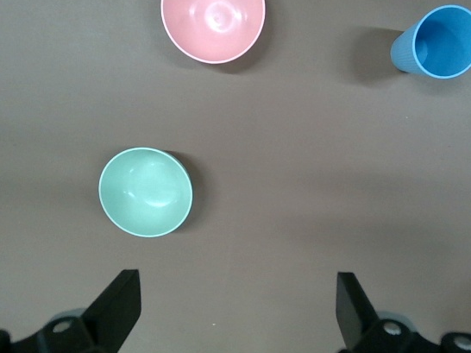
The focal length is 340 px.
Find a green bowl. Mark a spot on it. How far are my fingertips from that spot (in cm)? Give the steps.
Where the fingertips would meet: pixel (241, 279), depth ~ 16.4 cm
Green bowl: pixel (145, 186), depth ~ 52.7 cm
Ahead = object depth - fingertip depth = 52.7 - 16.4 = 36.3 cm
Right of the fingertips ~ -17.6 cm
Down from the fingertips ~ -1.3 cm
Straight-line distance = sqrt(ahead**2 + right**2 + down**2) = sqrt(36.3**2 + (-17.6)**2 + (-1.3)**2) = 40.4 cm
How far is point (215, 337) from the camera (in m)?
0.59
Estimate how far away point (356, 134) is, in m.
0.52
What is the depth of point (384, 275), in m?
0.56
